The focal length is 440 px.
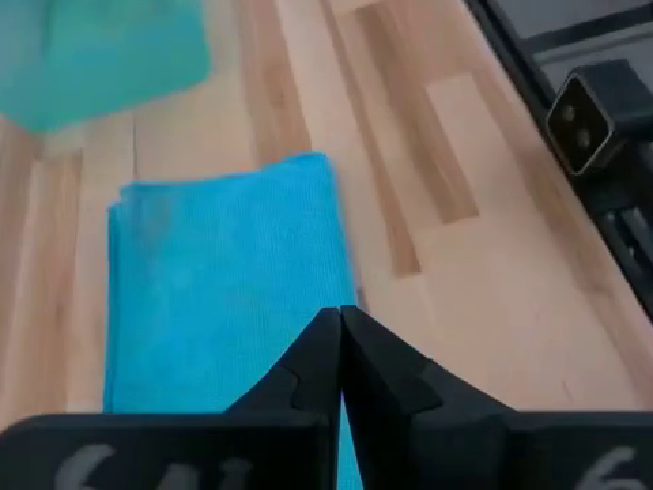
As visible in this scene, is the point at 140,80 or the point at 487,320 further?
the point at 140,80

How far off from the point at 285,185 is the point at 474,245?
127 millimetres

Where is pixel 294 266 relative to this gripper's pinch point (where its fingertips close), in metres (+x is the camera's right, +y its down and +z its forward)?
(-0.022, -0.007, 0.161)

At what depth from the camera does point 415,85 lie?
0.340m

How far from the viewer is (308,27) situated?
1.237ft

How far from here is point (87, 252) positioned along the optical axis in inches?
11.57

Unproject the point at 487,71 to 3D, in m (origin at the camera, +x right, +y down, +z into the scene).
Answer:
(0.119, -0.129, 0.336)

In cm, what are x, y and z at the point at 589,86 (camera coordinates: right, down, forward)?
(14.2, -8.6, 24.9)

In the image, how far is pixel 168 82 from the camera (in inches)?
13.91

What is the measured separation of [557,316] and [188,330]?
8.27 inches

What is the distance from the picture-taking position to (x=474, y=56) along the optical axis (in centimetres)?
34.5

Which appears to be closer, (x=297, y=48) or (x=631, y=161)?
(x=631, y=161)

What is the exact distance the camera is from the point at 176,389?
24.2 cm

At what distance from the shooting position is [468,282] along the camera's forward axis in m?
0.265

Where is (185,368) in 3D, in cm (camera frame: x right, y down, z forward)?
(-8.1, 7.1, 24.8)

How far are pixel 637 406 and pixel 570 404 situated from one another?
0.096 feet

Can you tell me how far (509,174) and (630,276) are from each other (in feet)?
0.296

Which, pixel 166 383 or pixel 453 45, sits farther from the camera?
pixel 453 45

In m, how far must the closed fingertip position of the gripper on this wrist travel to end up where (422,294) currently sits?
0.163

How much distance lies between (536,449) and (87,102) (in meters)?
0.401

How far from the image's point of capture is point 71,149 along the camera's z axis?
13.28 inches

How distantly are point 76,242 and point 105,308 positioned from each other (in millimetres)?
59

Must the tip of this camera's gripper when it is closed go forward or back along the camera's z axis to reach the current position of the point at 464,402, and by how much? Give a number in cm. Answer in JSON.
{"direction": "back", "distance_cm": 4.9}

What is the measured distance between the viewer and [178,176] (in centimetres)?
31.5

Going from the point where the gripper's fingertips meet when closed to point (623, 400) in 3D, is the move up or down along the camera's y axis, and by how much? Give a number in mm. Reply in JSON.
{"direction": "down", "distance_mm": 57}
